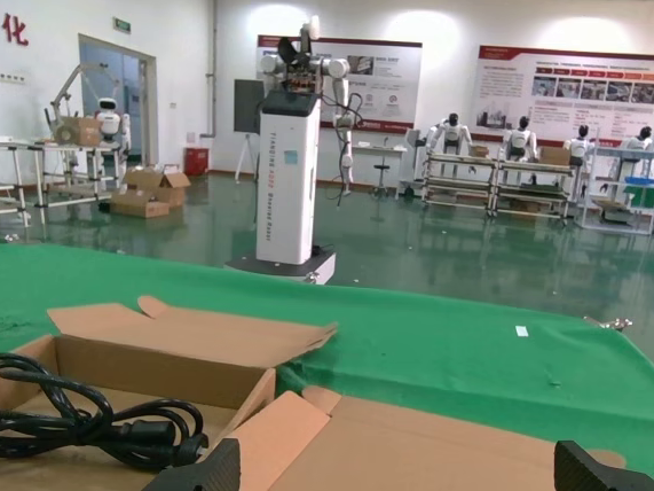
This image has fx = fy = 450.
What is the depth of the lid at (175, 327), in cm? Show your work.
Real size ≈ 32.8 cm
Opposite edges: (53, 309), (313, 348)
Size in the image = √((313 - 53)² + (348 - 309)²) = 263 px
Distance = focal length · real size / size in the image = 450 · 32.8 / 263 = 56.1 cm
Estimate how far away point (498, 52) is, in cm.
613.7
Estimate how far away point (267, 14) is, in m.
6.420
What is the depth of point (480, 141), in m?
6.400
